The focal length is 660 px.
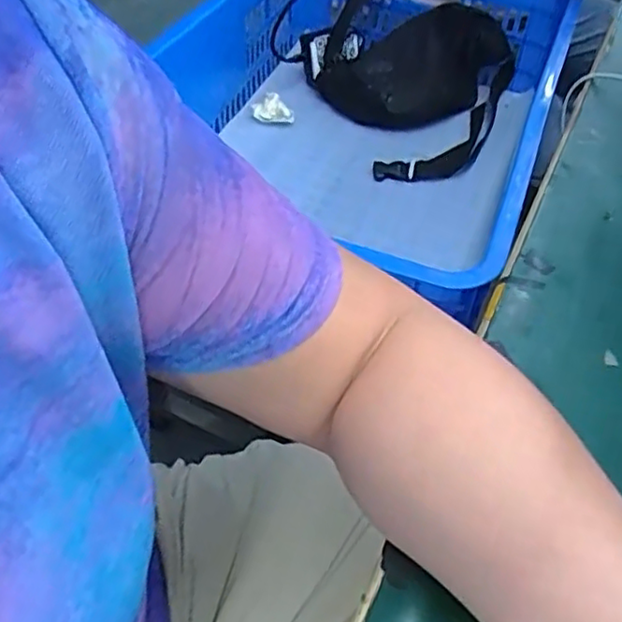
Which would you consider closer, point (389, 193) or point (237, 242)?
point (237, 242)

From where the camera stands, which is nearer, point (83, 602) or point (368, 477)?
point (83, 602)

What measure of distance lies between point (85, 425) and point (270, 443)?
341 millimetres

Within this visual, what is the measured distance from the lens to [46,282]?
8.25 inches

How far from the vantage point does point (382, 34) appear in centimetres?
97.9

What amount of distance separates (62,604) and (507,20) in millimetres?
988

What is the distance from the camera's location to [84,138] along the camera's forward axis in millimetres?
204

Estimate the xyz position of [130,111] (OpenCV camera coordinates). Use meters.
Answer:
(-0.059, -0.066, 0.219)

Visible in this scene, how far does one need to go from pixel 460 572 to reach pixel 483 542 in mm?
23

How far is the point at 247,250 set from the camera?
26.6 cm

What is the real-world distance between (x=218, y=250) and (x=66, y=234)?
6.1cm

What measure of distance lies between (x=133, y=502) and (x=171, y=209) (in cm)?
12.2

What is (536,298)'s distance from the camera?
43.5cm

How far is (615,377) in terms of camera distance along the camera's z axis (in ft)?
1.303

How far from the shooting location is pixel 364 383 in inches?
12.43

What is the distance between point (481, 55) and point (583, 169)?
477mm

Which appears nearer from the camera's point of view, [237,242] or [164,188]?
[164,188]

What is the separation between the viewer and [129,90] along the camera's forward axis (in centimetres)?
21.6

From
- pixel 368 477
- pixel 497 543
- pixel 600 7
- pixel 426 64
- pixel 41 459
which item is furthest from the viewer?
pixel 600 7

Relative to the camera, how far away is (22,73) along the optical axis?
0.194m

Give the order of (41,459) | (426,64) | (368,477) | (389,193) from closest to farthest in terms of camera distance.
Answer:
(41,459) → (368,477) → (389,193) → (426,64)

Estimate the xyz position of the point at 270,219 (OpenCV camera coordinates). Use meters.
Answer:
(-0.016, -0.038, 0.273)

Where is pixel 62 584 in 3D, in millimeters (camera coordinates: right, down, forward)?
(-86, 95, 245)
